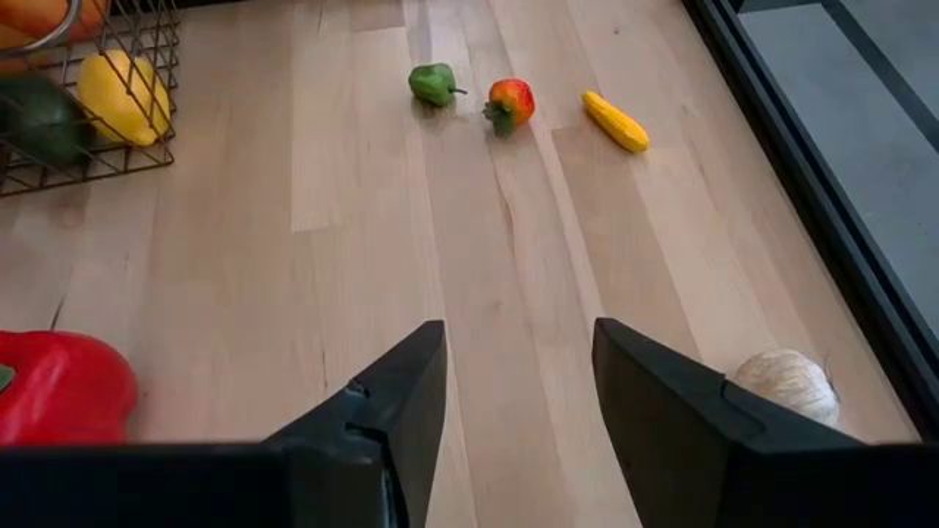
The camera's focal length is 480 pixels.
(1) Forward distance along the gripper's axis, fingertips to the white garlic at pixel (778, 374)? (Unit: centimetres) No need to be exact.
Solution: Approx. 11 cm.
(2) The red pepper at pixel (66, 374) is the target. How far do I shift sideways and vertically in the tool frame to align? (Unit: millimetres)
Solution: Move the gripper 189 mm left and 63 mm down.
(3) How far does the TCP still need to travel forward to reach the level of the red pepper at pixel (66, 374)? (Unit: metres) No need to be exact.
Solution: 0.08 m more.
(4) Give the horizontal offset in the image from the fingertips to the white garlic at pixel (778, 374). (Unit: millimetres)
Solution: 142 mm right.
